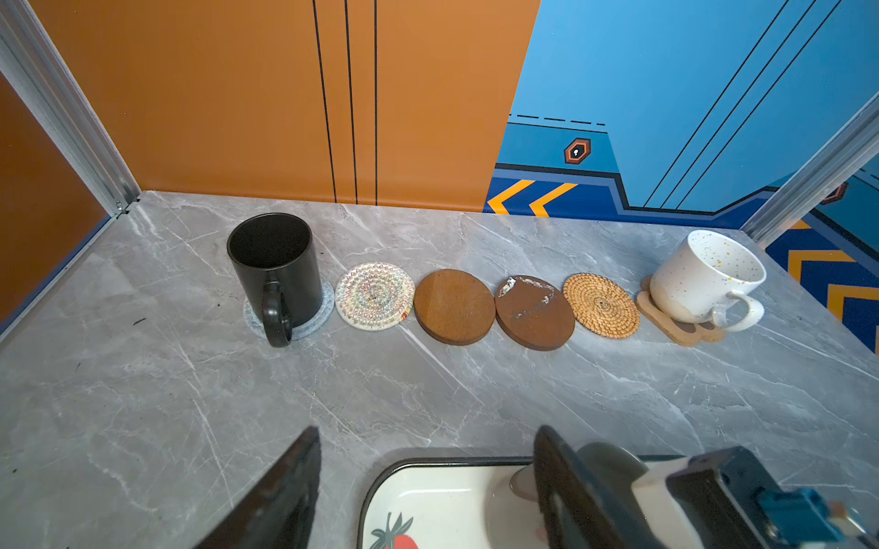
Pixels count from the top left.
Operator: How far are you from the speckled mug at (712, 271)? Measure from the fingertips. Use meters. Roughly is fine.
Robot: ~0.44 m
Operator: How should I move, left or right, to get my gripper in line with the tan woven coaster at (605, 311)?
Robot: right
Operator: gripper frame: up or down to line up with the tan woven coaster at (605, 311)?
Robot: down
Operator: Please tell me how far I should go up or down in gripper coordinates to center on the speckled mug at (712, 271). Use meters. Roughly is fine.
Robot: down 0.08 m
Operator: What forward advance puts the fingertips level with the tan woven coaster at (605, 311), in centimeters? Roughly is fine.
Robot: ~30 cm
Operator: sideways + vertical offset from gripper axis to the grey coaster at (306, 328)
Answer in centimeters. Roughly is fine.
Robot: left 14 cm, then down 13 cm
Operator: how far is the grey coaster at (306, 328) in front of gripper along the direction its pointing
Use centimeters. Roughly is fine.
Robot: ~24 cm
